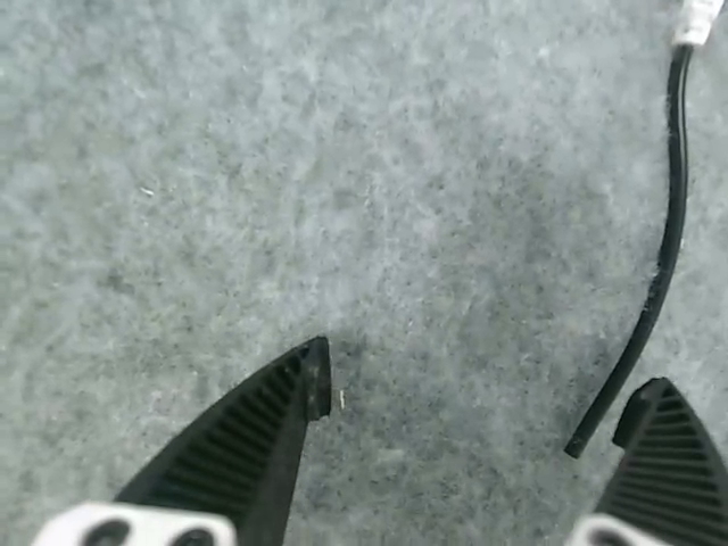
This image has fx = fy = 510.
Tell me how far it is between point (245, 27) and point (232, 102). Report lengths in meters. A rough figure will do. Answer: Around 0.02 meters.
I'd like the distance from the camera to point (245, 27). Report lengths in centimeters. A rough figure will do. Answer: Around 12 centimeters.
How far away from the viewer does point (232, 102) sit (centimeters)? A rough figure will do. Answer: Around 12 centimeters.
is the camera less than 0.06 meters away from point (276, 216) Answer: No.
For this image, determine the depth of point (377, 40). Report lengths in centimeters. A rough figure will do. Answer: Around 13 centimeters.
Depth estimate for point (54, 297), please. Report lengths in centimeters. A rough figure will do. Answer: Around 11 centimeters.
